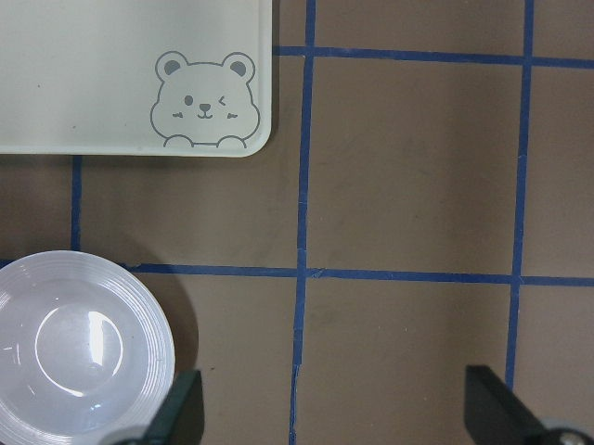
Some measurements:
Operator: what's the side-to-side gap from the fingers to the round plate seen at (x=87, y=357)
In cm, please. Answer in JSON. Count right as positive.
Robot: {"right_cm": -24.3}
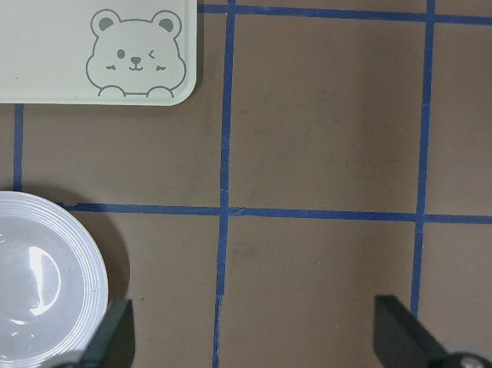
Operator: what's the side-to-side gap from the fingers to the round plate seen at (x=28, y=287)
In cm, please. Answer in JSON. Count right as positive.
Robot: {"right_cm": -24.3}
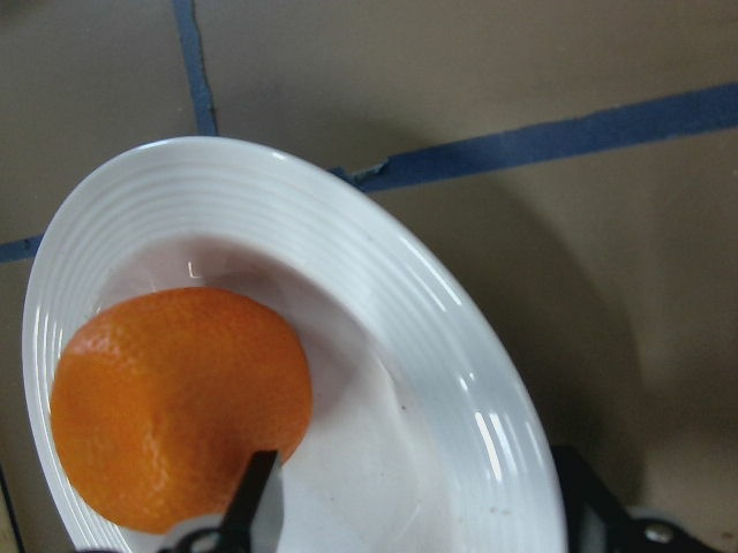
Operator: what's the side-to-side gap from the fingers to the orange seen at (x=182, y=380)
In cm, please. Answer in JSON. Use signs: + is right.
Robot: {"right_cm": -6.1}
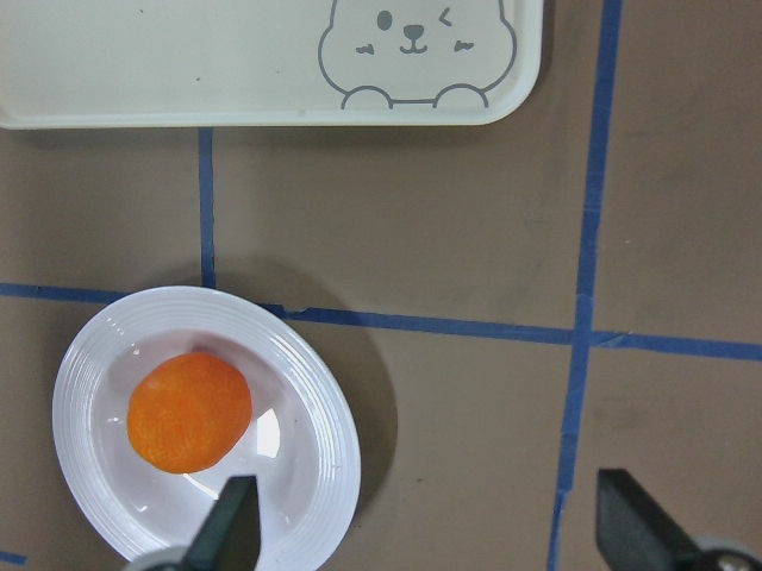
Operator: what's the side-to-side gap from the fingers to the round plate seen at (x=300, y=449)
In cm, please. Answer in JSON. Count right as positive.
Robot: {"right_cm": -6.9}
